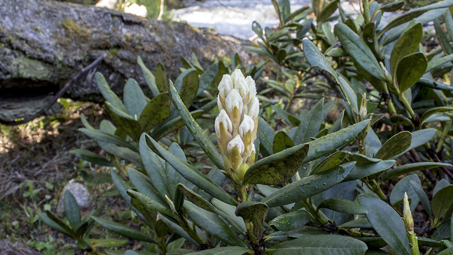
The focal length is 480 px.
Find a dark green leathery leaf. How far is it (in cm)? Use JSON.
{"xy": [318, 252], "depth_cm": 50.7}
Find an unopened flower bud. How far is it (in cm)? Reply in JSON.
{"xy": [237, 122], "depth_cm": 51.1}
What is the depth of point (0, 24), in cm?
150.5
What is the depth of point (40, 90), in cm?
168.7
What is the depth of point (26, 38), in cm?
155.4
